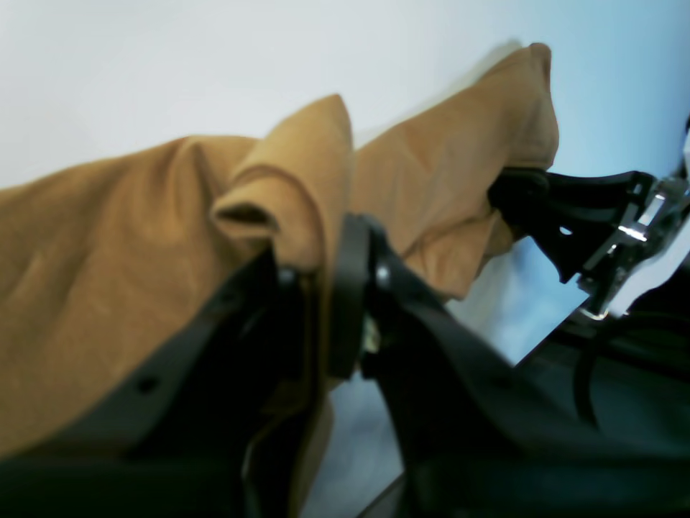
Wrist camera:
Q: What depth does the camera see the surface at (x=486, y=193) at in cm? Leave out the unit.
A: 26.5
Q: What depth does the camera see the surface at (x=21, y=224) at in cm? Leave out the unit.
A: 13.4
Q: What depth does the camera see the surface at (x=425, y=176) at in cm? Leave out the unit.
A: 21.0
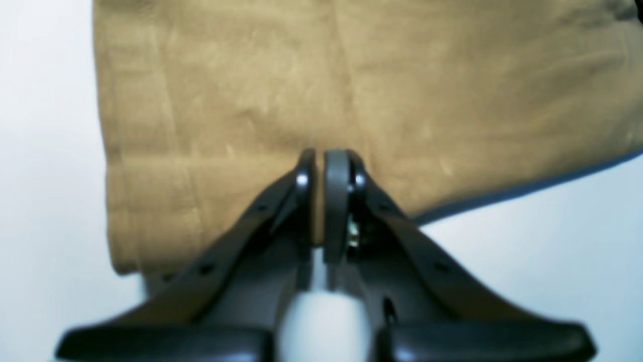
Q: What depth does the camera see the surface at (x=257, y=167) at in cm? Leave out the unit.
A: 12.0
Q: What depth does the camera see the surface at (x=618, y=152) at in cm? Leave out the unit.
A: 16.0
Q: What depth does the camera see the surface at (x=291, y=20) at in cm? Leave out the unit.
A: 14.0
